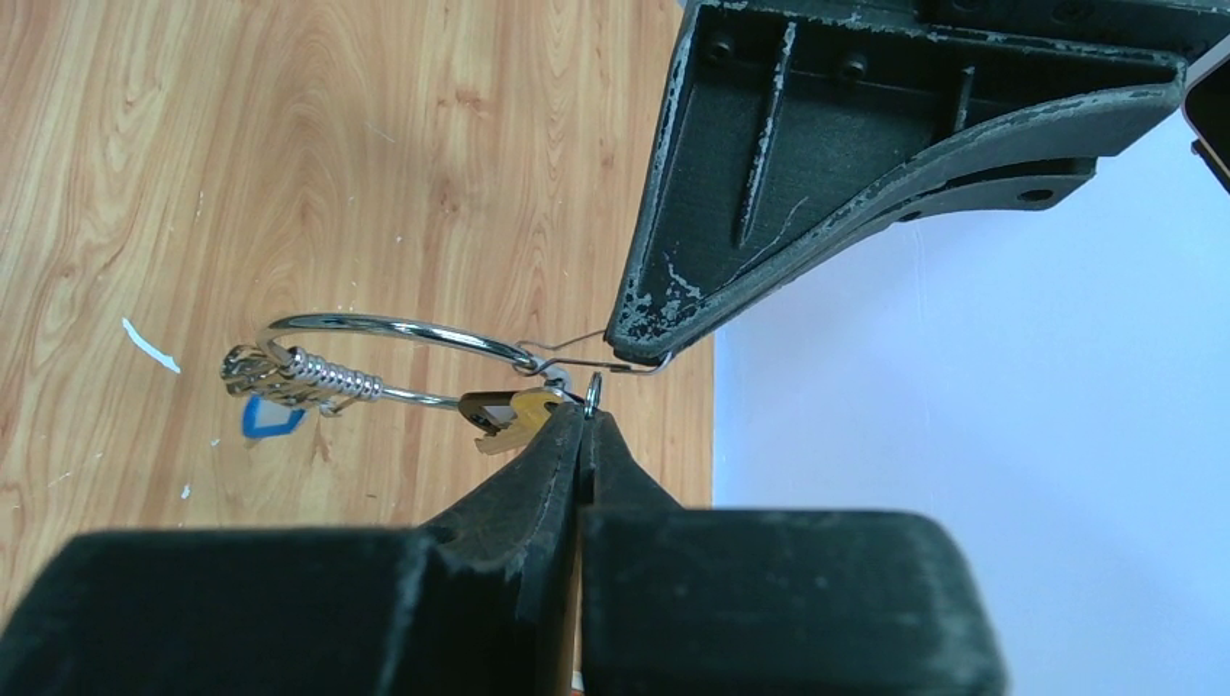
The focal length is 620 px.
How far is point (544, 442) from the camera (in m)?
0.118
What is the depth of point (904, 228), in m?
0.706
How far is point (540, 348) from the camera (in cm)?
52.0
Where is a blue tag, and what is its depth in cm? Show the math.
Location: (270, 421)
Opposite edges: (244, 415), (294, 429)
Apparent size = √((294 − 244)² + (429 − 415)²) = 52 px
Actual size ≈ 2.6 cm
Depth = focal length × actual size / apparent size = 620 × 2.6 / 52 = 31.0 cm
